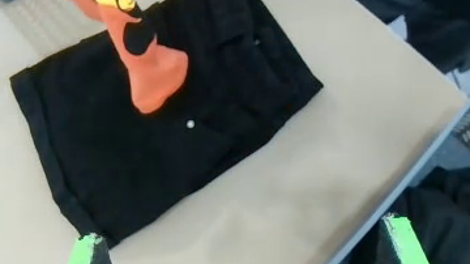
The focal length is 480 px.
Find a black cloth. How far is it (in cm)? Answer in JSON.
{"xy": [119, 165], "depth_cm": 50.8}
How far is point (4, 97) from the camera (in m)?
0.570
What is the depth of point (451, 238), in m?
0.413
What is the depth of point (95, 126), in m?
0.521
